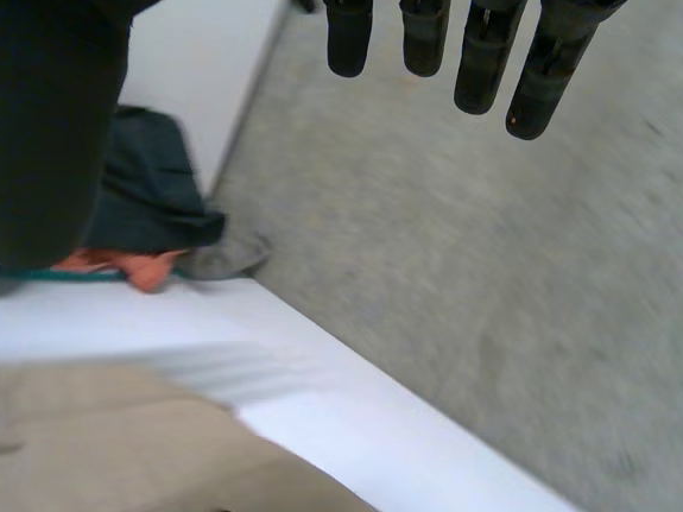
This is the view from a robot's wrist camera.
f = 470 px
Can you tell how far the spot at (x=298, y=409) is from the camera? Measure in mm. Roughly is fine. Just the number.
483
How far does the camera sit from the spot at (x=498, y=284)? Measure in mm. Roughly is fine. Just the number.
612
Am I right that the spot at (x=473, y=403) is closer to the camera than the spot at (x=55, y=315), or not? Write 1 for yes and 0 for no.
0
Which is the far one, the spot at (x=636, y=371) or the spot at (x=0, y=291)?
spot at (x=636, y=371)
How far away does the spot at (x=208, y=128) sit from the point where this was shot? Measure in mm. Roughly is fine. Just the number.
846
